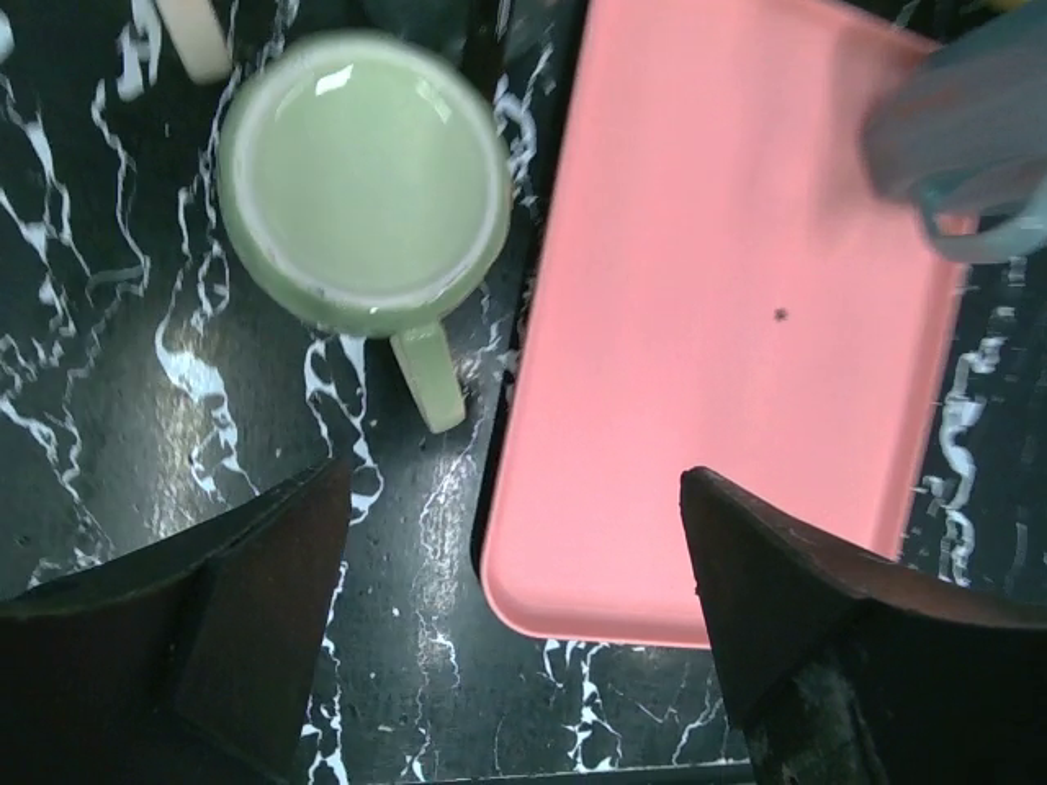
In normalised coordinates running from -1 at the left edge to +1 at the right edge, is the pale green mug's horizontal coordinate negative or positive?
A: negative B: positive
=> A: negative
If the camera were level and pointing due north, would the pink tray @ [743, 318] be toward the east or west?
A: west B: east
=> B: east
